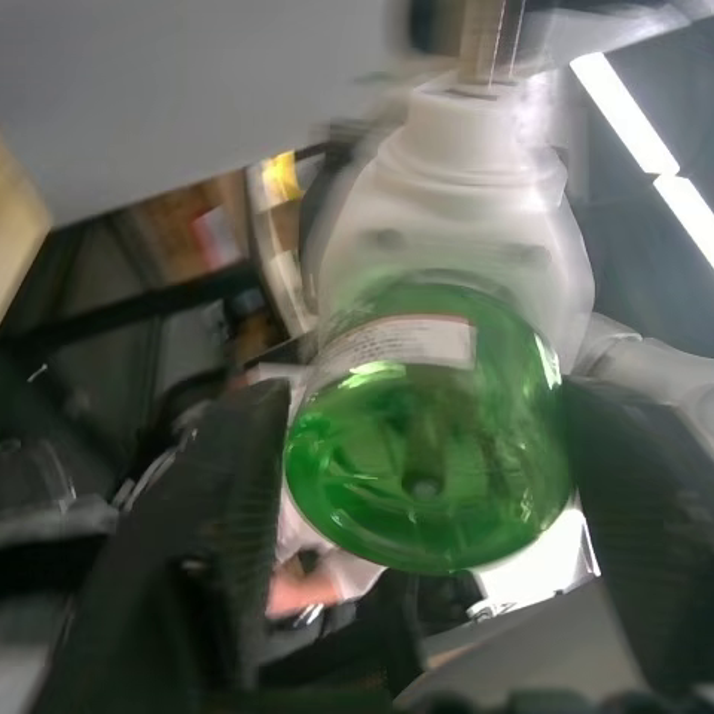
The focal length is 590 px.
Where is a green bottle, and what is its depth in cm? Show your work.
Position in the image: (426, 460)
Edge pixels: (310, 379), (571, 483)
Apparent span = sqrt((571 - 310)^2 + (483 - 379)^2) = 281 px
Physical span ≈ 4.6 cm
Depth = focal length * physical span / apparent span = 590 * 4.6 / 281 = 9.7 cm
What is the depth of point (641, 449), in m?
0.075
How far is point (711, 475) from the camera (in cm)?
7.0
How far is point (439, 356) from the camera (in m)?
0.095
